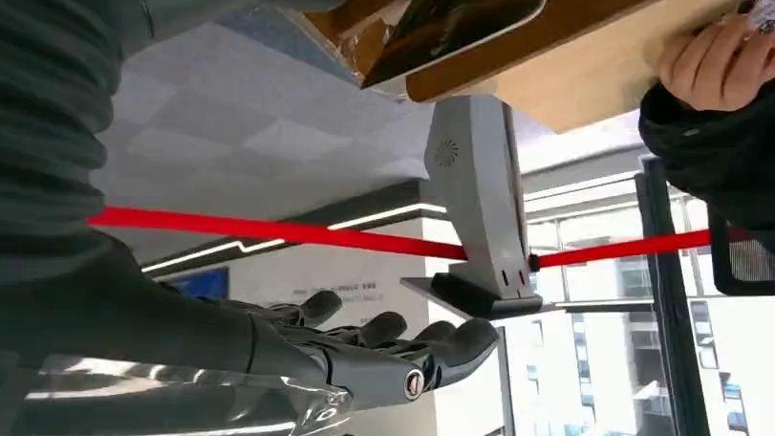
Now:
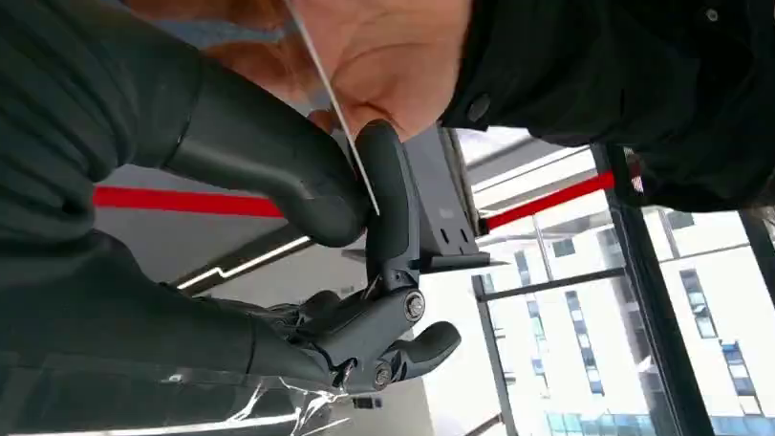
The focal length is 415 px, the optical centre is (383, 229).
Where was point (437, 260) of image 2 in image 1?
[497, 304]
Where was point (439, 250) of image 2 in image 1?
[499, 294]
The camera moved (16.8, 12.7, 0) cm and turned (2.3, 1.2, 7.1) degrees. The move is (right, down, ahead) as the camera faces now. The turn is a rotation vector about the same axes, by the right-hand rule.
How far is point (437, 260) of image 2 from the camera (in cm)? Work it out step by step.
In image 1: (497, 304)
Lens distortion: small
Without the rotation = (497, 304) rotated by (-2.3, -1.2, -7.1) degrees = (498, 307)
Parallax in x = 498 − 437 = 61 px
Pixels from centre = 498 − 383 = 115 px
Depth = (focal length × move right − pixels from centre × move ahead) / parallax = (415 × 16.8 − 115 × 0) / 61 = (6972 − 0) / 61 = 6972 / 61 = 114.3 cm
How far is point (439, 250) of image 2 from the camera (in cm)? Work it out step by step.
In image 1: (499, 294)
Lens distortion: small
Without the rotation = (499, 294) rotated by (-2.3, -1.2, -7.1) degrees = (499, 296)
Parallax in x = 499 − 439 = 60 px
Pixels from centre = 499 − 383 = 116 px
Depth = (focal length × move right − pixels from centre × move ahead) / parallax = (415 × 16.8 − 116 × 0) / 60 = (6972 − 0) / 60 = 6972 / 60 = 116.2 cm
